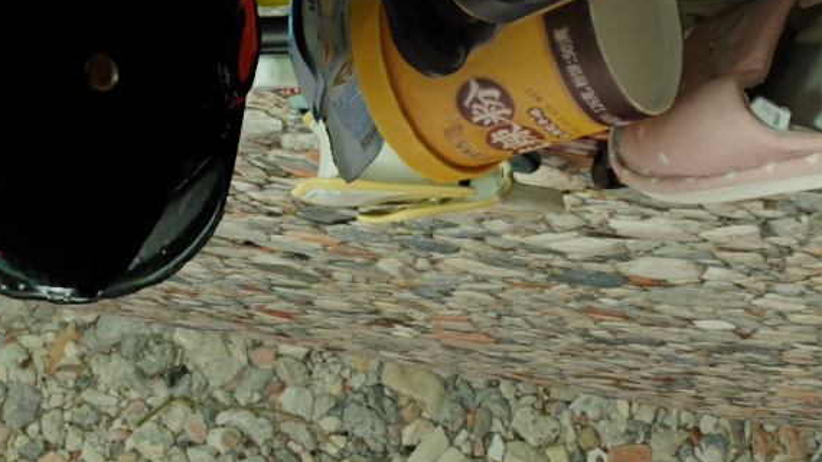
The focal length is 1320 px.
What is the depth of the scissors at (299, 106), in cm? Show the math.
Edges: (289, 103), (540, 166)
True span parallel to the image plane ~ 17.4 cm
Apparent span = sqrt((540 - 289)**2 + (166 - 103)**2) = 259 px
Distance from the camera = focal length * true span / apparent span = 1320 * 17.4 / 259 = 88.7 cm
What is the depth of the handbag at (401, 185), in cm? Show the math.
Edges: (318, 147), (564, 209)
True span parallel to the image plane ~ 15.9 cm
Apparent span = sqrt((564 - 318)**2 + (209 - 147)**2) = 254 px
Distance from the camera = focal length * true span / apparent span = 1320 * 15.9 / 254 = 82.6 cm
